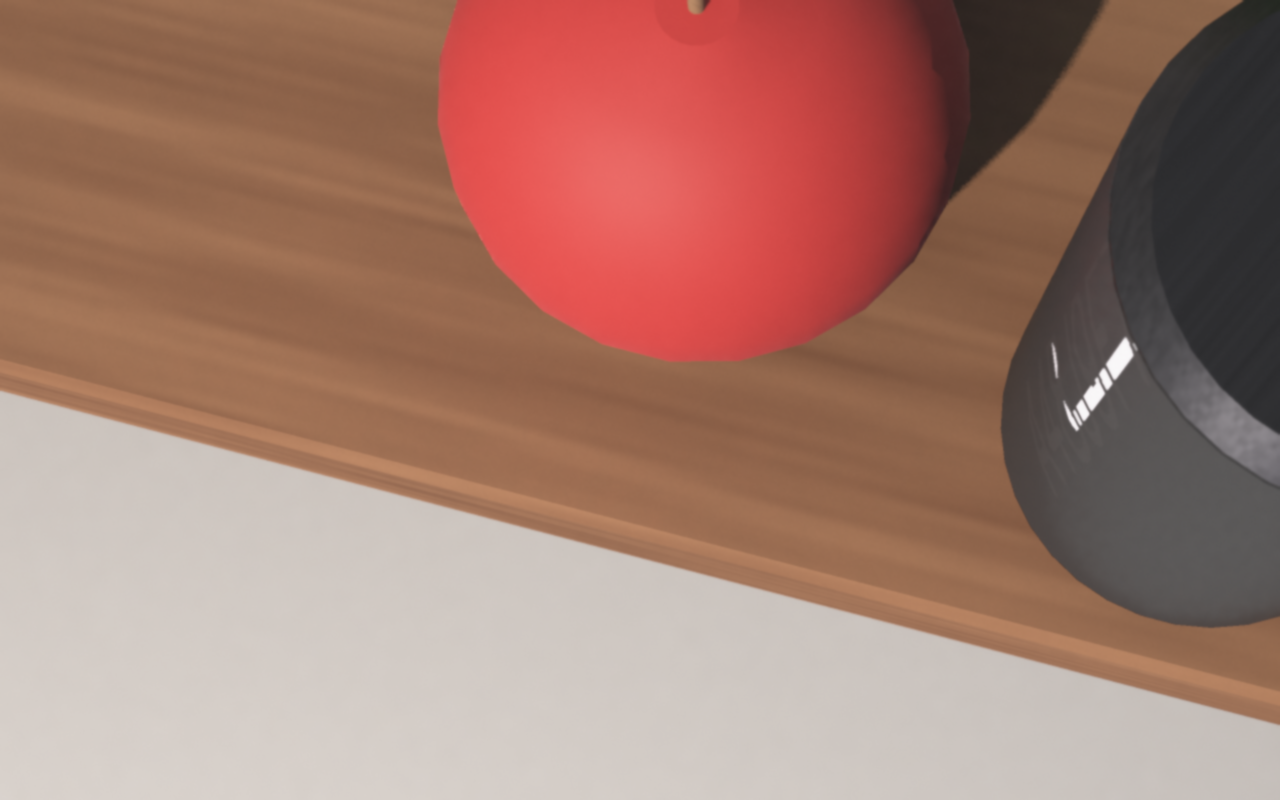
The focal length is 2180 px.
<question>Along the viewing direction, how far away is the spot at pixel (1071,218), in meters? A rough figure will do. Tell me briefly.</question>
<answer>Roughly 0.37 m.</answer>
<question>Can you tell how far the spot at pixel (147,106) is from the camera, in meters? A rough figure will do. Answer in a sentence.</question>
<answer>The spot at pixel (147,106) sits about 0.39 m away.</answer>
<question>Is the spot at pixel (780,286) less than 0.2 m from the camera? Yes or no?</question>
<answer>No.</answer>
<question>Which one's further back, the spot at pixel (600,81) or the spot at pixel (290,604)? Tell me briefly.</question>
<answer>The spot at pixel (290,604).</answer>
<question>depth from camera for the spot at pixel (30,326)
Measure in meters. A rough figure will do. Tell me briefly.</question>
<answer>Estimated at 0.38 m.</answer>
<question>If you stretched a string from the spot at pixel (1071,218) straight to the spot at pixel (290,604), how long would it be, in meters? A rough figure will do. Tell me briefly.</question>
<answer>About 0.86 m apart.</answer>
